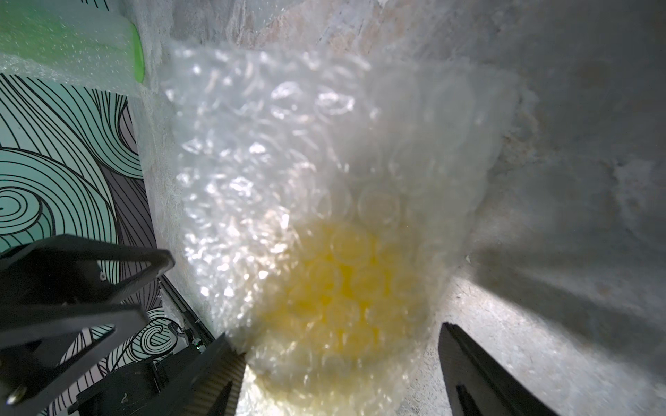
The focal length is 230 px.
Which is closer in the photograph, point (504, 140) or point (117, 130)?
point (504, 140)

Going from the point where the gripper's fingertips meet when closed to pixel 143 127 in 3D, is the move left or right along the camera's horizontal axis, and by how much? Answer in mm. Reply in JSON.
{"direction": "left", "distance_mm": 347}

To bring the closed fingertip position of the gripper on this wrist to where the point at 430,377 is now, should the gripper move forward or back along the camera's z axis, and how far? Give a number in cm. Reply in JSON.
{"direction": "forward", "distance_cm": 4.0}

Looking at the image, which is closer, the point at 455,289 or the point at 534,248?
the point at 534,248

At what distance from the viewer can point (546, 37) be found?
8.1 cm

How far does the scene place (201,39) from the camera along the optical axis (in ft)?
0.733

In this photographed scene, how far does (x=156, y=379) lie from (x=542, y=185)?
515 millimetres

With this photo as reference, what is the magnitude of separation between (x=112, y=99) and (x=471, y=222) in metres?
0.684

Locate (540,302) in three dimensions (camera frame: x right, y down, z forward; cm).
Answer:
(8.3, 3.7, 9.6)

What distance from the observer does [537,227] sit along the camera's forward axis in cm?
9.2

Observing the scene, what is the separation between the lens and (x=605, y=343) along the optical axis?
86 millimetres

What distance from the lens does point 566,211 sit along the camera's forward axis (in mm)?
86

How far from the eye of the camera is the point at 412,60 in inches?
4.27

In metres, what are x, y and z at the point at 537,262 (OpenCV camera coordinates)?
(0.080, 0.021, 0.094)

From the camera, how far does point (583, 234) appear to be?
3.33 inches

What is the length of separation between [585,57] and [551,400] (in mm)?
127

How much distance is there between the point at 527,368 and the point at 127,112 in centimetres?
71.5

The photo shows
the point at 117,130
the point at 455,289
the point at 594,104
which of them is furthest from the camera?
the point at 117,130

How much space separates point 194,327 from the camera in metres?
0.416

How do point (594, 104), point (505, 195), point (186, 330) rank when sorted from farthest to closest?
point (186, 330) > point (505, 195) > point (594, 104)

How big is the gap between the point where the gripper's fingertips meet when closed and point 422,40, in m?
0.126

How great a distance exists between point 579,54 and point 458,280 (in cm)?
9.2

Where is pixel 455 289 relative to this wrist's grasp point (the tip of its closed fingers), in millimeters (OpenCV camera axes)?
(58, -12, 22)

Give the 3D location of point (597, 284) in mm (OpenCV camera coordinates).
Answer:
(94, 27, 85)

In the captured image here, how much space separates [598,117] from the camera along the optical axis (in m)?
0.077

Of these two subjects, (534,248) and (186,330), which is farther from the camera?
(186,330)

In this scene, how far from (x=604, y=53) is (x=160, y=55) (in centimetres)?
40.6
